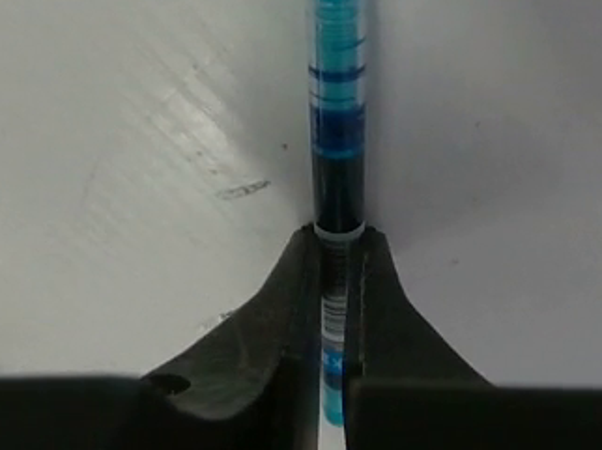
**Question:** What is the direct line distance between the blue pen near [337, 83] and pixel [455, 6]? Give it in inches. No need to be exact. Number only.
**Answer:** 1

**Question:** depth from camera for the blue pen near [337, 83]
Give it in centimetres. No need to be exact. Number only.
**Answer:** 12

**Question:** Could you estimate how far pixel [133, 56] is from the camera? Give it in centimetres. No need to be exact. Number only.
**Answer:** 12

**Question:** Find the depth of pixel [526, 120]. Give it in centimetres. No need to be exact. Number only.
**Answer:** 13

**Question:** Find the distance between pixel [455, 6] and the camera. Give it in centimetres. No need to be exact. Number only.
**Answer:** 12

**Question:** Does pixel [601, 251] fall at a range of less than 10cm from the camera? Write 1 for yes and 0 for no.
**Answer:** 0

